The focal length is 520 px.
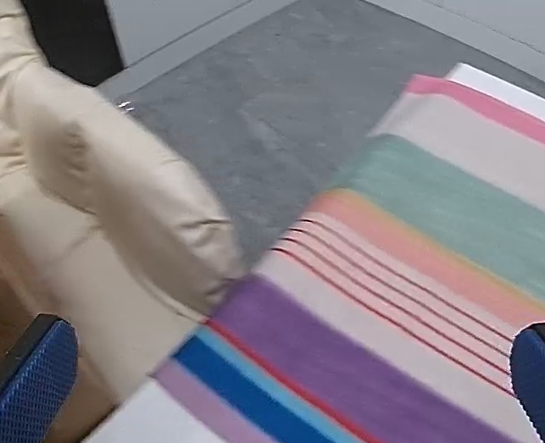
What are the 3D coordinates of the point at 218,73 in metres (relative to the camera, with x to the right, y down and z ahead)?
(-0.143, -0.385, 1.322)

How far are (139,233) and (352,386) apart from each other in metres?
0.20

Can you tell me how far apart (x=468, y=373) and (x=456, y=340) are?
1.05 inches

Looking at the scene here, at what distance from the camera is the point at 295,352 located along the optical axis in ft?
1.17

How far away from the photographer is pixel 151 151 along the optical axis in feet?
1.27

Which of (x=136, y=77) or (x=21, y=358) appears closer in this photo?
(x=21, y=358)

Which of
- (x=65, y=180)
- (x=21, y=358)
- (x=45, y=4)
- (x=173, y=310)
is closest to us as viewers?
(x=21, y=358)

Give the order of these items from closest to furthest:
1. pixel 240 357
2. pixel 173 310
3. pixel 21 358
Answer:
1. pixel 21 358
2. pixel 240 357
3. pixel 173 310

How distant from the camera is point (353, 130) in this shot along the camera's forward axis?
1146mm

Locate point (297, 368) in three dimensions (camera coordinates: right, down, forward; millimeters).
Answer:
(17, 101, 348)

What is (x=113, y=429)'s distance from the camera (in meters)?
0.33

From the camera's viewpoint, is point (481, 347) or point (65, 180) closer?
point (481, 347)

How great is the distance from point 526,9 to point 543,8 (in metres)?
0.05

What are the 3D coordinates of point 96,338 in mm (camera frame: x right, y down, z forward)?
(-152, 103, 428)

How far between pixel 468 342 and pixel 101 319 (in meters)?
0.30

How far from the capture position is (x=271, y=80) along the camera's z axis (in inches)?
50.45

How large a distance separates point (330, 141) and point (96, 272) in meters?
0.76

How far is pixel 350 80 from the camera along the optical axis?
125.5cm

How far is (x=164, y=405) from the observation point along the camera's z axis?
337 millimetres

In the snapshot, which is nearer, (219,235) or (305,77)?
(219,235)

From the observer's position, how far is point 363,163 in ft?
1.51

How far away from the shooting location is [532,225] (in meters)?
0.40

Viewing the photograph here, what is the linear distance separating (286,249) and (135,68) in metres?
1.01
